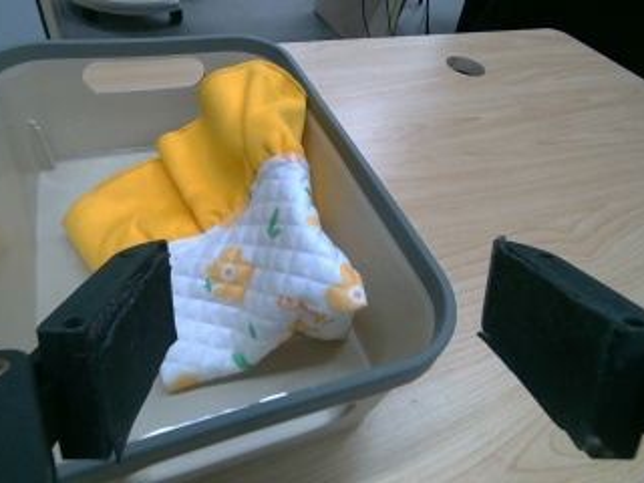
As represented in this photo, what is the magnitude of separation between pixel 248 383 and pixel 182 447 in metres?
0.097

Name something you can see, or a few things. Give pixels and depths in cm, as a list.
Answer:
- crumpled cloth (260, 250): 22.3 cm
- grey plastic bin (409, 250): 20.7 cm

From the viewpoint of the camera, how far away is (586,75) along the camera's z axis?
0.594 meters

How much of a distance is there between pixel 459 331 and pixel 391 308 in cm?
8.7

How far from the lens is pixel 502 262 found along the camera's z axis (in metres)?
0.095

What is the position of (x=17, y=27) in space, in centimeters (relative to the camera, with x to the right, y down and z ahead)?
(-85.4, -60.2, 114.5)

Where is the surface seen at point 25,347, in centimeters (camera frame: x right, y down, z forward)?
(-14.9, 5.3, 20.6)

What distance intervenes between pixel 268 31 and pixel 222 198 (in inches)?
66.45

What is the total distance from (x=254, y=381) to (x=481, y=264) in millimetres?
191

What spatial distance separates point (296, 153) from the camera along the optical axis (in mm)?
224

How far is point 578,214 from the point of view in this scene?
15.44 inches

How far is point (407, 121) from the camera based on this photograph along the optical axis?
444 mm

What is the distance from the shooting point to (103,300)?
0.069 m

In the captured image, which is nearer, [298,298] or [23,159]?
[298,298]

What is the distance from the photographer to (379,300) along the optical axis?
231 mm

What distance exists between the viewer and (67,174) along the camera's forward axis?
0.306 metres

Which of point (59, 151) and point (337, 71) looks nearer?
point (59, 151)

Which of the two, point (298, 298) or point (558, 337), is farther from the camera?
point (298, 298)
